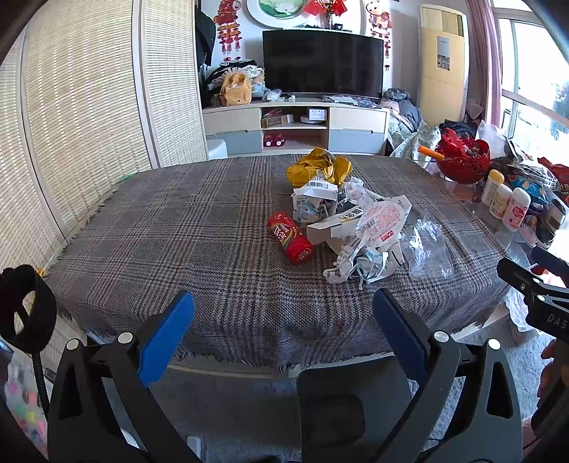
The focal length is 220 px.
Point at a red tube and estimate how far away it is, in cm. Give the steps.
Position in the image: (290, 237)
Opposite edges: (280, 245), (299, 230)
Size in pixels = sqrt((299 - 280)^2 + (245 - 230)^2) = 24 px
Real size: about 3.4 cm
Distance = focal length * real size / size in pixels = 220 * 3.4 / 24 = 31.2 cm
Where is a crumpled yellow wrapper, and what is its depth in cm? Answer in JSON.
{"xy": [316, 169], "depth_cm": 38.7}
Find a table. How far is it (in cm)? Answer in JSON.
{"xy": [149, 227], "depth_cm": 37.4}
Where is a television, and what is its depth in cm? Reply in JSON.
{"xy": [322, 64], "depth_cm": 147.4}
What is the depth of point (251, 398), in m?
0.43
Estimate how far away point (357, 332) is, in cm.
24.3
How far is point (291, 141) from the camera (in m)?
1.74
